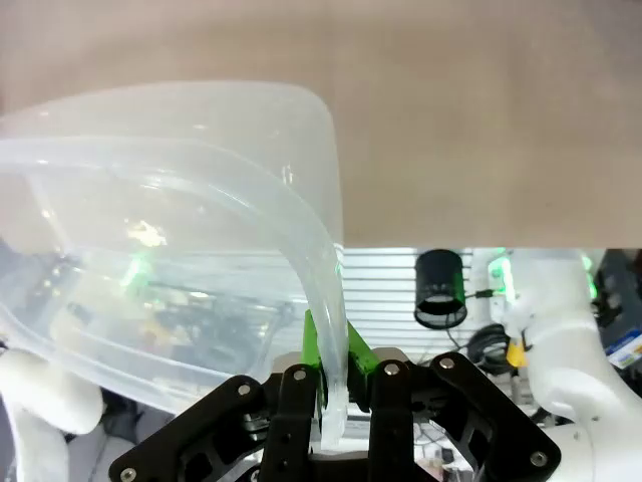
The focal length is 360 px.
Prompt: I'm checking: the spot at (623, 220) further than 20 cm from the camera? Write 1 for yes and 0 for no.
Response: 1

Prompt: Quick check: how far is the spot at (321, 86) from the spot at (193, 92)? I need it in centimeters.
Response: 11.5

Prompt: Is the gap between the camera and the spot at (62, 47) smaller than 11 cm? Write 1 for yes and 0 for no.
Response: 0

